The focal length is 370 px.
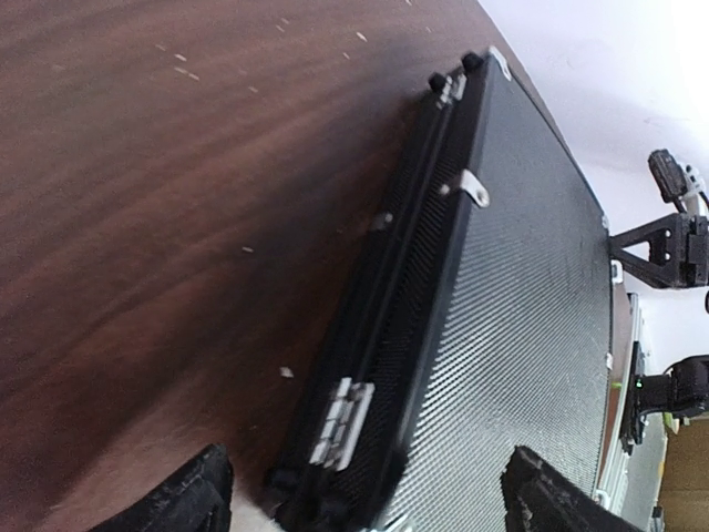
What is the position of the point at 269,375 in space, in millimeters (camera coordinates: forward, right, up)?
(143, -38, -39)

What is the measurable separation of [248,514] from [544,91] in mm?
597

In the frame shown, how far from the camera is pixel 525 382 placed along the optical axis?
0.481ft

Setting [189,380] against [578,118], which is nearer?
[189,380]

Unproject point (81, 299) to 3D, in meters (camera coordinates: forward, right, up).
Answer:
(0.104, -0.098, -0.008)

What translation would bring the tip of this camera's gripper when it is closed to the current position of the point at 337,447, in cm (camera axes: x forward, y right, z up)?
(2.0, -1.0, -0.2)

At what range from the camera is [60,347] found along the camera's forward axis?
0.096 meters

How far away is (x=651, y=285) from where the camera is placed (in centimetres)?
28.8

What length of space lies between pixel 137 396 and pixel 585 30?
2.037 feet

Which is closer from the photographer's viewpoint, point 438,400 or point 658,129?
point 438,400

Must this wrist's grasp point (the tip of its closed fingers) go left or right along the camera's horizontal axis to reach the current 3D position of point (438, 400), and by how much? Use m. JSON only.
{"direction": "right", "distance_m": 0.022}

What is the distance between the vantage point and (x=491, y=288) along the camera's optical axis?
14.2 centimetres

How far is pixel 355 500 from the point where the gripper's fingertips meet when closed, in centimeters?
1.1

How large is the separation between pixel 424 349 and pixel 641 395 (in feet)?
1.833

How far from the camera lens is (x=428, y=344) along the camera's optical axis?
11.4 centimetres

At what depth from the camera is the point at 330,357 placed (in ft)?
0.491

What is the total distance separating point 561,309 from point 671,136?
18.43 inches

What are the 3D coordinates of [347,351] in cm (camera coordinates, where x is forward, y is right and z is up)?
(14.1, -0.6, -2.9)

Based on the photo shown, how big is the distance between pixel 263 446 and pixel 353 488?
0.175ft

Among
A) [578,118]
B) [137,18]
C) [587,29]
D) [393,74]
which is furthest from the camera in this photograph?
[578,118]

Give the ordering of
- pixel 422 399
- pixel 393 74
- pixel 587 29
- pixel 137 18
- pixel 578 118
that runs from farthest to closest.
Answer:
pixel 578 118, pixel 587 29, pixel 393 74, pixel 137 18, pixel 422 399

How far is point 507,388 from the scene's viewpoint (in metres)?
0.137

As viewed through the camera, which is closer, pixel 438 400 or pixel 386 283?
pixel 438 400

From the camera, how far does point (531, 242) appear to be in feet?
0.570

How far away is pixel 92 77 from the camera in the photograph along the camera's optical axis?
0.114 meters

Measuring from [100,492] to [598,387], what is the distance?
274 mm

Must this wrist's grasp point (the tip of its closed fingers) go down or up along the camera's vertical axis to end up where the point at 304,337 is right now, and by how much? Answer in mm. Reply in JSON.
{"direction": "up", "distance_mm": 27}
